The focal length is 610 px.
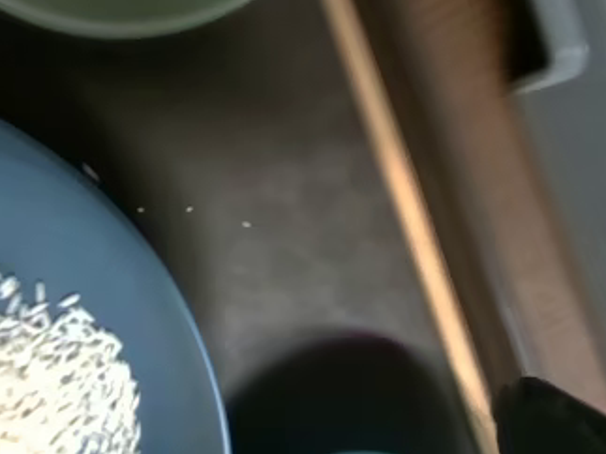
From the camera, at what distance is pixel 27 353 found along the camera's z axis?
0.604 ft

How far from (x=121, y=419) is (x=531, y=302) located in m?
0.143

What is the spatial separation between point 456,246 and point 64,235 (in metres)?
0.126

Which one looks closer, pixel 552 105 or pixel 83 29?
pixel 83 29

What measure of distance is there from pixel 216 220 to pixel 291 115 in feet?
0.135

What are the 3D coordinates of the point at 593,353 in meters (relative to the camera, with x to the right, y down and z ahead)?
(0.100, 0.044, 0.228)

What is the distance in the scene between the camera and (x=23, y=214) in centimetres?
17.2

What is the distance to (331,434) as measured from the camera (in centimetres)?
21.0

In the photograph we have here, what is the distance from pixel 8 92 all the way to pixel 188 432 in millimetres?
116

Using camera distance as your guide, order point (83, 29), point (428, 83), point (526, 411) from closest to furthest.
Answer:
point (526, 411) → point (83, 29) → point (428, 83)

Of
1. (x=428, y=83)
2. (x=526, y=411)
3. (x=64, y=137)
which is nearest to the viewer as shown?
(x=526, y=411)

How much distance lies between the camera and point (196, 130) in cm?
18.8

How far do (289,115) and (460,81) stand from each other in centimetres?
5.7

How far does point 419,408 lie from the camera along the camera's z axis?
8.48 inches

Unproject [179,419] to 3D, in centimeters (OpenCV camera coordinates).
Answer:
(-3.7, 5.7, 18.2)

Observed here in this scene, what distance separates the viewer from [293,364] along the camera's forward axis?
20.5cm

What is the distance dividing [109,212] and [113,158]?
23 mm

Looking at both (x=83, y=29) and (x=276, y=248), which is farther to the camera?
(x=276, y=248)

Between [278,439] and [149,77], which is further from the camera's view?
[278,439]

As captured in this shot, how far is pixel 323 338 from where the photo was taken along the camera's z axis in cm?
20.6

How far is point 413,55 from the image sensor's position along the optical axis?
0.199 metres

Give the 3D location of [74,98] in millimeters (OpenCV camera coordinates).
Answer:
(-71, -40, 179)

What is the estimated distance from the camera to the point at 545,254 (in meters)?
0.220
